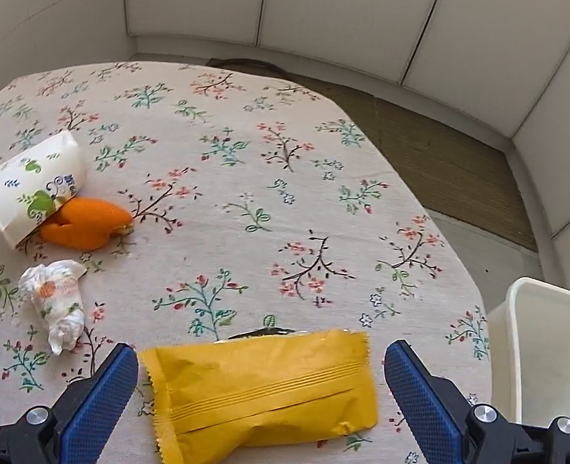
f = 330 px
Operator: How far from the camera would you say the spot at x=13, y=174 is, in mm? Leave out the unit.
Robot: 165
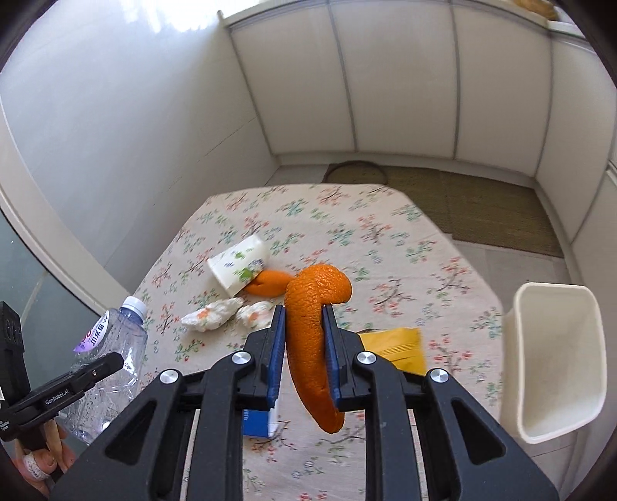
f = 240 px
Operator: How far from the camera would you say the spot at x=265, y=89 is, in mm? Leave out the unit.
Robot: 778
